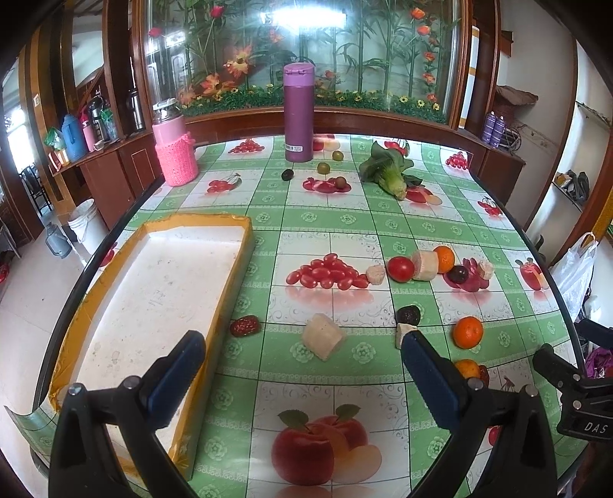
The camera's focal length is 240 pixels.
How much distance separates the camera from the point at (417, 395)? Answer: 173 millimetres
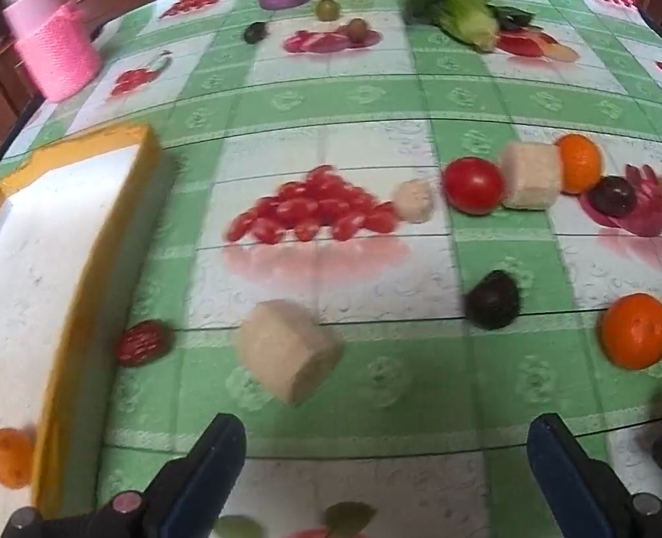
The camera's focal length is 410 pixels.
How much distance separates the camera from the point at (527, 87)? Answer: 267 millimetres
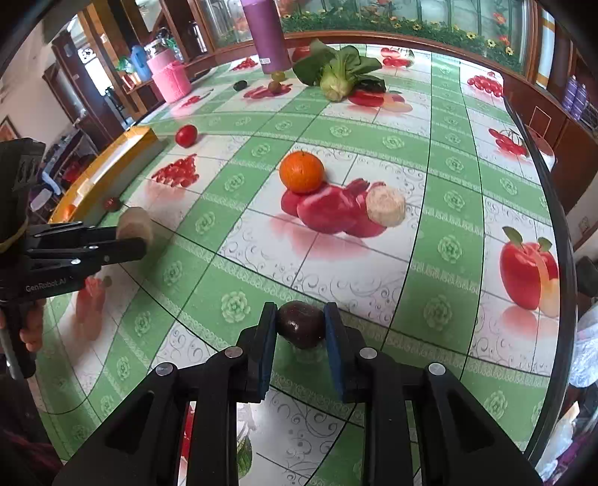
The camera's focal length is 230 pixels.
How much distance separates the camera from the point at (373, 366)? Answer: 66 millimetres
